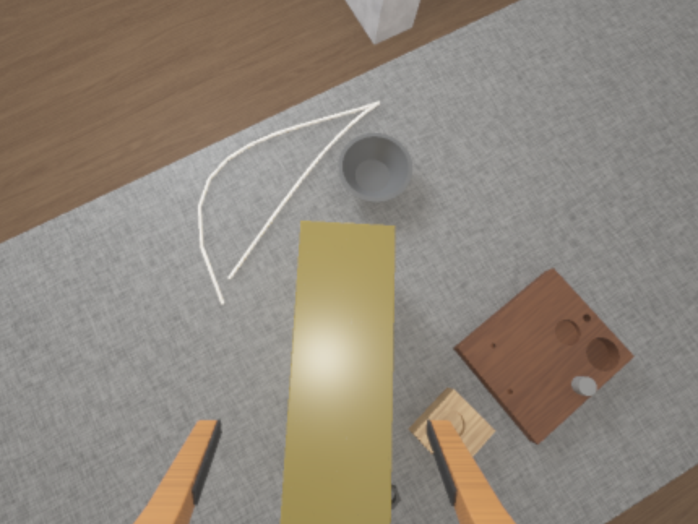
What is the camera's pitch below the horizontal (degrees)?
76
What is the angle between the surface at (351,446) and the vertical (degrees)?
90
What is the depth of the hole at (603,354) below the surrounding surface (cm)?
1.5
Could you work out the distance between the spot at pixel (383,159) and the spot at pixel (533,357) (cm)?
27.1
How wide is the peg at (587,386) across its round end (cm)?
1.8
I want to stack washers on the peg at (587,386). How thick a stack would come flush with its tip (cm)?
1.1
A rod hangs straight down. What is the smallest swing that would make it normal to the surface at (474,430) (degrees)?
0
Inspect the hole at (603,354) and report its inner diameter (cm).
3.5
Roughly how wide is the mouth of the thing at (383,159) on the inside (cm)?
7.4
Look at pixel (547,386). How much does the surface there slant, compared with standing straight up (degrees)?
90
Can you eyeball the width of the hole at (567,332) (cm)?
2.7
